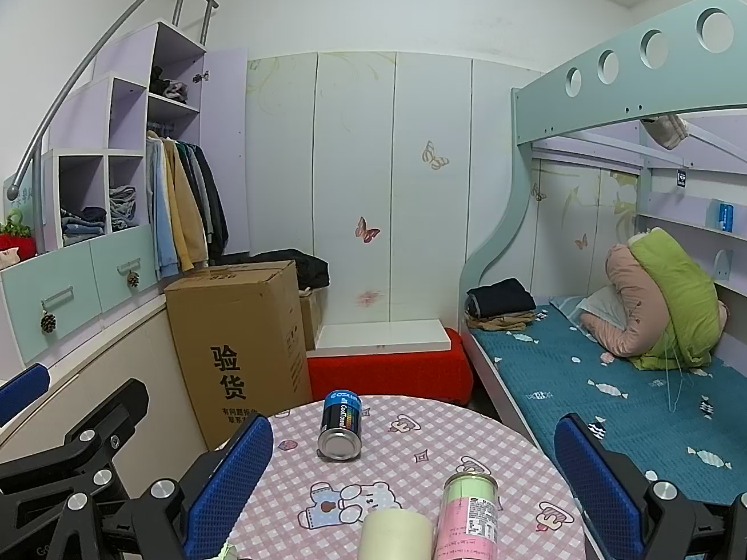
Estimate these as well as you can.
Prompt: How much jaw opening does the blue can located at <339, 437> require (centimeters)? Round it. Format: JSON
Response: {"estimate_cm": 6}

